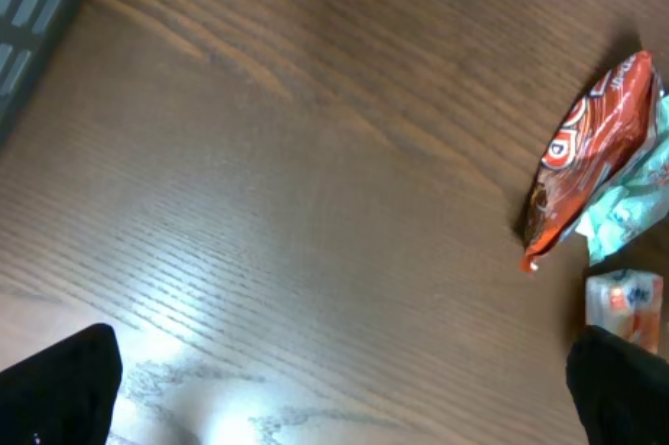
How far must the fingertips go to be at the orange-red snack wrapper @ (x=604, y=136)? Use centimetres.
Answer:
Estimated at 28.6 centimetres.
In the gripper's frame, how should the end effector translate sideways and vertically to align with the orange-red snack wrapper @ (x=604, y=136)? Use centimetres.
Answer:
It's 17.5 centimetres right and 3.5 centimetres down in the gripper's frame.
